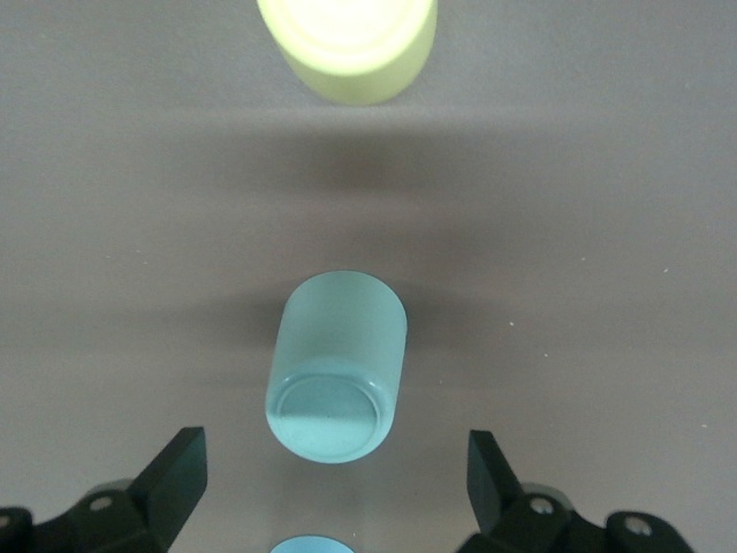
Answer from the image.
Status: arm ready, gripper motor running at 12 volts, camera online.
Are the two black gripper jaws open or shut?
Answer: Open
Depth-wise, how much farther is the surface at (514,438) than the surface at (541,59)?
Answer: 8.4 cm.
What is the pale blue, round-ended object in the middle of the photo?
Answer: A cup
Estimate the distance from the camera to the yellow cup at pixel (346,46).
Answer: 13.9 cm.
Please report how much more distance separates the camera from the surface at (287,532) than from the surface at (715,379).
Answer: 5.5 cm.
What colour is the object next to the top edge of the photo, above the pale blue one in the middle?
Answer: Yellow
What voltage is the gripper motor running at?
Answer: 12 volts
